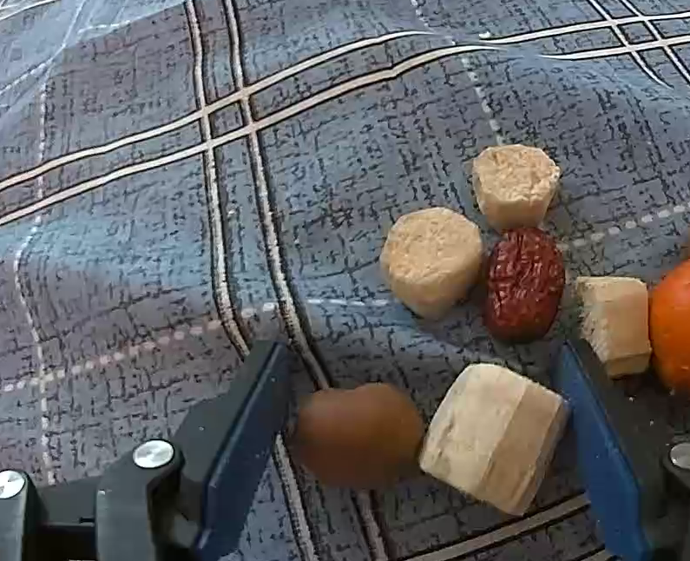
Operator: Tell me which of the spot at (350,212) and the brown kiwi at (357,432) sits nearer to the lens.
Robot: The nearer one is the brown kiwi at (357,432).
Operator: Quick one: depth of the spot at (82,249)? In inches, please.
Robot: Roughly 6.0 in from the viewpoint.
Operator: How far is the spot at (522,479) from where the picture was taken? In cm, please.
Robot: Close to 9.2 cm.
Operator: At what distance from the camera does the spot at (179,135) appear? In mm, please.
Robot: Depth: 168 mm.
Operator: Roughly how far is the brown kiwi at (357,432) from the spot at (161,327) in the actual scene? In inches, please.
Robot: Somewhere around 2.6 in.
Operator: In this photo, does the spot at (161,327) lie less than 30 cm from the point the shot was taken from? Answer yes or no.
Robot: yes
